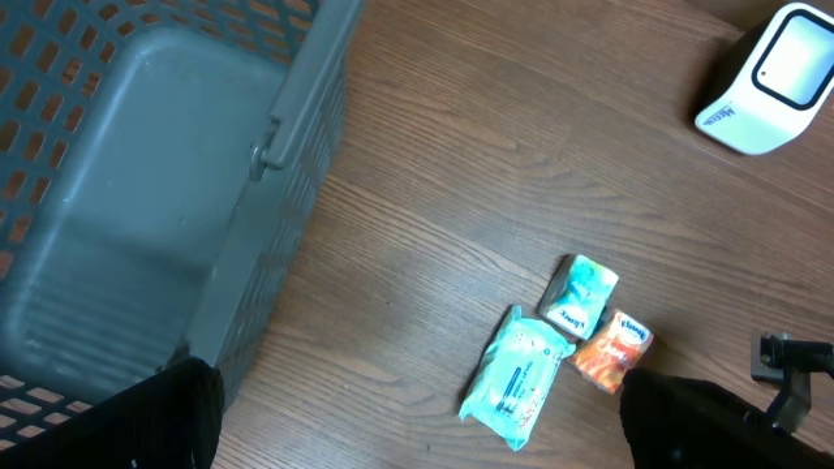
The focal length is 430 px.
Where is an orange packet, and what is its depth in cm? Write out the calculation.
Pixel: (609, 353)
Edge pixels: (589, 380), (634, 319)
Span in the image = sqrt((634 - 589)^2 + (380 - 319)^2) = 76 px
True span ≈ 7.7 cm
Distance = focal length * true span / span in the image = 430 * 7.7 / 76 = 43.6 cm
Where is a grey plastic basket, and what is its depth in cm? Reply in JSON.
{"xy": [172, 97], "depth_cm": 42.4}
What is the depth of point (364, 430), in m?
0.429
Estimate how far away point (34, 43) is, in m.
0.324
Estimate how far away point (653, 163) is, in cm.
47.9
